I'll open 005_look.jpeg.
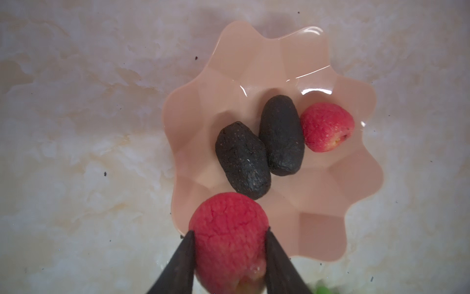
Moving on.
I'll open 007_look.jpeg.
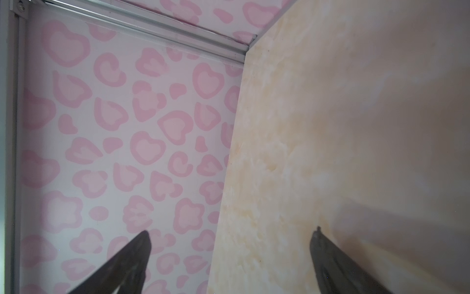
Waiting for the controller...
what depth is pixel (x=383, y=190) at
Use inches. approximately 3.0 in
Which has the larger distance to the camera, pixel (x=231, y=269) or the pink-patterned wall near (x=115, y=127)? the pink-patterned wall near (x=115, y=127)
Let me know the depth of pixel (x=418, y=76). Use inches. approximately 2.8 in
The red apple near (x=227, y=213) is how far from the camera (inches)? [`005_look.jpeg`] approximately 3.7 in
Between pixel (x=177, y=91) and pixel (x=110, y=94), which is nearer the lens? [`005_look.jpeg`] pixel (x=177, y=91)
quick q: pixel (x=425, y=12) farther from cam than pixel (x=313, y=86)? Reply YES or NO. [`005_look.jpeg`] YES
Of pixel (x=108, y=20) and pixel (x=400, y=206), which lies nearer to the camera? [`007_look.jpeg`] pixel (x=400, y=206)
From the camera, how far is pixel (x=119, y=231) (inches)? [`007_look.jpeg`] approximately 14.8 in
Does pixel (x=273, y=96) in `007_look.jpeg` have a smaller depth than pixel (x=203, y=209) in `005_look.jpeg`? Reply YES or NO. NO
